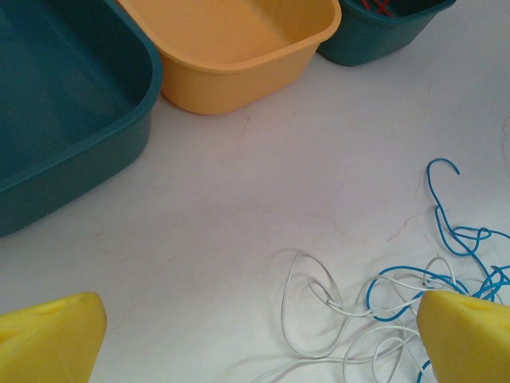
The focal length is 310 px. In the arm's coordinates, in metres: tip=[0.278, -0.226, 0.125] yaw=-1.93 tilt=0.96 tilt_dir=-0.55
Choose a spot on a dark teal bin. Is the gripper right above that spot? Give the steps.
Dark teal bin: at (367, 36)
Spot straight below the gripper: (214, 333)
Error right in the image ≈ 0.117 m
Error up in the image ≈ 0.236 m
Image right, in the arm's axes = (cos(yaw), sin(yaw)) = (cos(-1.93), sin(-1.93)) = (-0.352, -0.936)
Image up, in the arm's axes = (-sin(yaw), cos(yaw)) = (0.936, -0.352)
Move = error right × image right + error up × image up = 0.117 × (-0.352, -0.936) + 0.236 × (0.936, -0.352) = (0.180, -0.193) m
Target = tip + move = (0.278, -0.226) + (0.180, -0.193) = (0.458, -0.419) m
Distance to move = √(0.180² + (-0.193)²) = 0.264 m
Lined up (within 0.02 m)? 0.264 ≥ 0.02, so no
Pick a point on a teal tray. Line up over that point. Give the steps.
Teal tray: at (80, 69)
Spot straight below the gripper: (214, 333)
Error right in the image ≈ -0.113 m
Error up in the image ≈ 0.183 m
Image right, in the arm's axes = (cos(yaw), sin(yaw)) = (cos(-1.93), sin(-1.93)) = (-0.352, -0.936)
Image up, in the arm's axes = (-sin(yaw), cos(yaw)) = (0.936, -0.352)
Move = error right × image right + error up × image up = -0.113 × (-0.352, -0.936) + 0.183 × (0.936, -0.352) = (0.211, 0.041) m
Target = tip + move = (0.278, -0.226) + (0.211, 0.041) = (0.489, -0.185) m
Distance to move = √(0.211² + 0.041²) = 0.215 m
Lined up before the move (within 0.02 m)? 0.215 ≥ 0.02, so no
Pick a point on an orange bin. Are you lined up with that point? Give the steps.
Orange bin: at (229, 52)
Spot straight below the gripper: (214, 333)
Error right in the image ≈ 0.000 m
Error up in the image ≈ 0.233 m
Image right, in the arm's axes = (cos(yaw), sin(yaw)) = (cos(-1.93), sin(-1.93)) = (-0.352, -0.936)
Image up, in the arm's axes = (-sin(yaw), cos(yaw)) = (0.936, -0.352)
Move = error right × image right + error up × image up = 0.000 × (-0.352, -0.936) + 0.233 × (0.936, -0.352) = (0.218, -0.082) m
Target = tip + move = (0.278, -0.226) + (0.218, -0.082) = (0.496, -0.308) m
Distance to move = √(0.218² + (-0.082)²) = 0.233 m
Lined up (within 0.02 m)? 0.233 ≥ 0.02, so no
